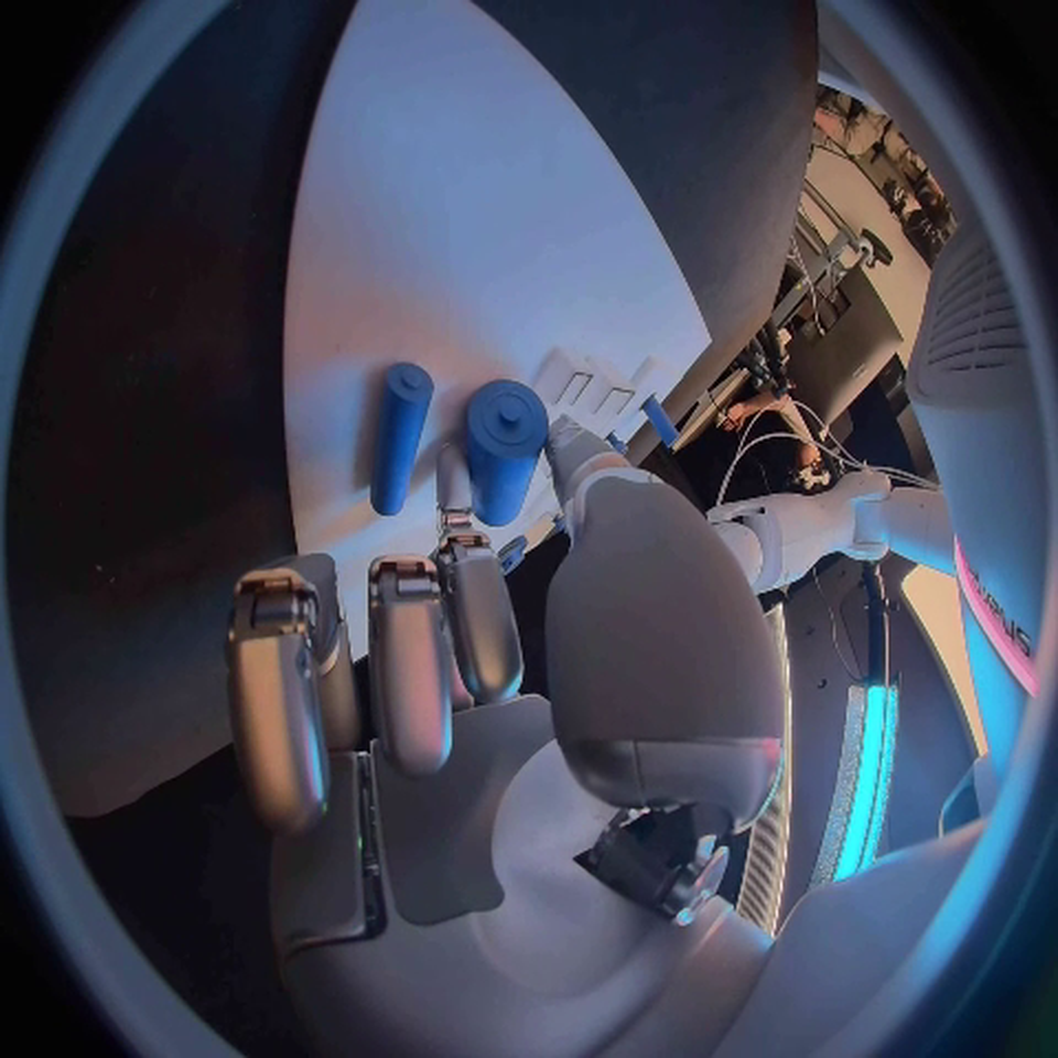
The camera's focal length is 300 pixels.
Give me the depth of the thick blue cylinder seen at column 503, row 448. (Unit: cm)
11.9cm
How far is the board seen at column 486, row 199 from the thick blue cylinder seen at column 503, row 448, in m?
0.074m
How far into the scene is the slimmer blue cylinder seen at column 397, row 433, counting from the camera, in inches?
3.2in
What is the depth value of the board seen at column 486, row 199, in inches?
2.3in
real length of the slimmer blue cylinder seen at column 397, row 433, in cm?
4.8cm
